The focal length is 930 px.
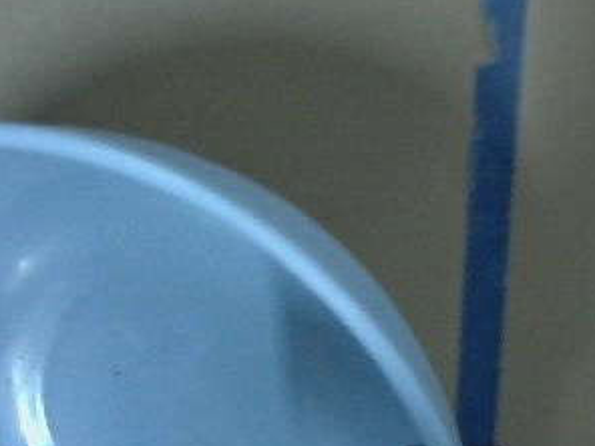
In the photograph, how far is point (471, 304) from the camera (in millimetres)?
211

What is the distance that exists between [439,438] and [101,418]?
7.8cm

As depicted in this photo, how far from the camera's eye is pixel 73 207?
17.6 cm

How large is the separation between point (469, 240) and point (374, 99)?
0.125ft

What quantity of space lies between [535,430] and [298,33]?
0.107 meters

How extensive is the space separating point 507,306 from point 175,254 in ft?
0.256

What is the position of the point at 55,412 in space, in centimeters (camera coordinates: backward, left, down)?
(-19.5, 4.8, 3.8)

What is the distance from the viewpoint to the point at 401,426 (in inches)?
6.77

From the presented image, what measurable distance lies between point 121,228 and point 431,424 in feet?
0.226

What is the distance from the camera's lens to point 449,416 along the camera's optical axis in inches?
6.79

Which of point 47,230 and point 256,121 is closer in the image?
point 47,230

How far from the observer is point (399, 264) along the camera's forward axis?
8.29 inches

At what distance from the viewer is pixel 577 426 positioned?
0.709 feet

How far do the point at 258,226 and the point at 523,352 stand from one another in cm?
8.2

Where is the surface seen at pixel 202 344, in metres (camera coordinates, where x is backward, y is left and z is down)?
(-0.186, 0.018, 0.024)

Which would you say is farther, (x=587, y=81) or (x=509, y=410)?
(x=509, y=410)

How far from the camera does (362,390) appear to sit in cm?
17.7

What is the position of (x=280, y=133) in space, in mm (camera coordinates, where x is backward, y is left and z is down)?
(-206, 4, -20)

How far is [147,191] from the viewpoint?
0.173 metres

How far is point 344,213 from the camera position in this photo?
8.22 inches
